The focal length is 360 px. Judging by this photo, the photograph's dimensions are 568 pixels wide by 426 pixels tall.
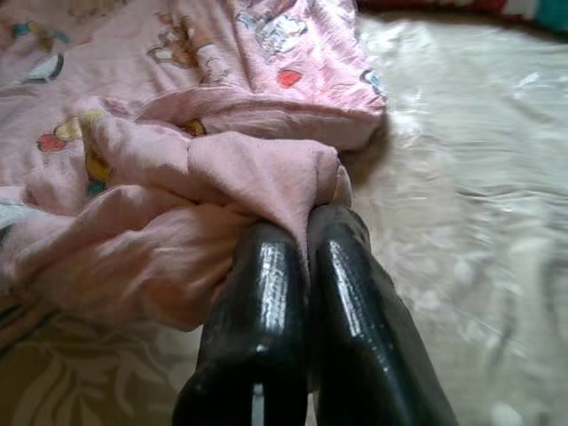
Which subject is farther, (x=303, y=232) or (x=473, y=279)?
(x=473, y=279)

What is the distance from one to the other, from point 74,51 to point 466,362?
88.6 cm

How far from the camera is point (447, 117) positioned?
623 millimetres

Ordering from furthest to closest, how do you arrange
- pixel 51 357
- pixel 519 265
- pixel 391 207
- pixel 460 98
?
pixel 460 98 > pixel 391 207 > pixel 519 265 > pixel 51 357

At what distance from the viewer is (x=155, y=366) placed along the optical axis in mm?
337

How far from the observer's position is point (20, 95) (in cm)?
62.9

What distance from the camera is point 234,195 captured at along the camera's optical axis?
85mm

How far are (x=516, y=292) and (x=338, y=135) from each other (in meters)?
0.302

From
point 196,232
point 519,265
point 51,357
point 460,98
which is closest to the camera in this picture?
point 196,232

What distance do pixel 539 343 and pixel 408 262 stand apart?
14.3 cm

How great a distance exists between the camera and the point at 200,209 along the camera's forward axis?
0.101 meters

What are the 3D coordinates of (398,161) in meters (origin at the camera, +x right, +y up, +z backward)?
(0.180, 0.073, -0.544)

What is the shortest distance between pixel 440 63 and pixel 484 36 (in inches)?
7.09

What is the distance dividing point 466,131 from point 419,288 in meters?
0.336

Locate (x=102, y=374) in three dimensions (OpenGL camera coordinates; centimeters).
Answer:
(-16.8, -15.8, -33.4)

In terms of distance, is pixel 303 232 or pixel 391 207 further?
pixel 391 207

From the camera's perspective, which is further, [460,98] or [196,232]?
[460,98]

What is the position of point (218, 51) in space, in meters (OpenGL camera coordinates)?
(-0.129, 0.327, -0.738)

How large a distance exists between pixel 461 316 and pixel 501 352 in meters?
0.046

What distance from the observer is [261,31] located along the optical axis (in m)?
0.862

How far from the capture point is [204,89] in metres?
0.489

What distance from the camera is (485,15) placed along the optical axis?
900mm

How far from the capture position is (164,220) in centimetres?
11.2
